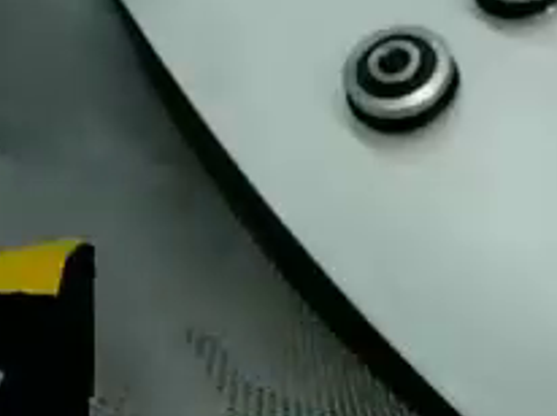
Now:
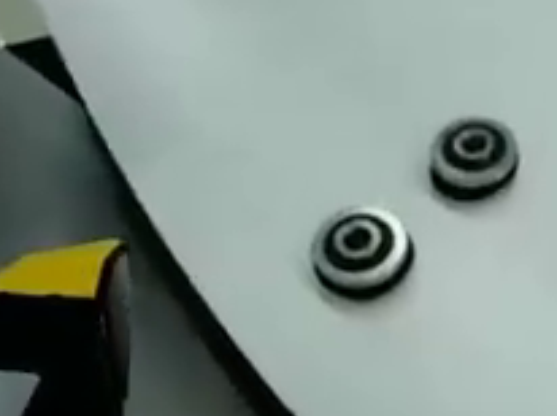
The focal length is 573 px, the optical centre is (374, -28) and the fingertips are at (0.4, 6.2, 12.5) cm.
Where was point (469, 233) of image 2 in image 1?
[515, 56]
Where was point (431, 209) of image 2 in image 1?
[473, 28]
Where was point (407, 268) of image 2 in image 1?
[449, 94]
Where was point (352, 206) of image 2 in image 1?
[389, 26]
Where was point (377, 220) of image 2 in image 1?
[416, 39]
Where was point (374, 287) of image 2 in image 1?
[412, 118]
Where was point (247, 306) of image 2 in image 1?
[274, 154]
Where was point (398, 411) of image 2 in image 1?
[445, 266]
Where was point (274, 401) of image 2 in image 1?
[311, 267]
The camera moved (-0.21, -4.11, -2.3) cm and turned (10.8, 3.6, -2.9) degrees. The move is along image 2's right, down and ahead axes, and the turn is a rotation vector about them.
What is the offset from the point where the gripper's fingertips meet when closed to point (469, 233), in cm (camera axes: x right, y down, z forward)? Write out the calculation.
Match in image 1: (515, 56)
Lens distortion: too large to triangulate
Estimated depth ≈ 24.1 cm
Right of the camera ≈ 4.3 cm
Down from the camera ≈ 12.0 cm
From the fingertips = (right, down, depth) - fingertips = (4.3, 12.0, 24.1) - (0.4, 6.2, 12.5) = (3.9, 5.8, 11.6) cm
Between the fingers? no
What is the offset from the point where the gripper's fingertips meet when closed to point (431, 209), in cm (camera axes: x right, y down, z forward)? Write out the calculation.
Match in image 1: (473, 28)
Lens distortion: too large to triangulate
Estimated depth ≈ 25.7 cm
Right of the camera ≈ 2.7 cm
Down from the camera ≈ 11.4 cm
From the fingertips = (right, down, depth) - fingertips = (2.7, 11.4, 25.7) - (0.4, 6.2, 12.5) = (2.3, 5.2, 13.2) cm
Between the fingers? no
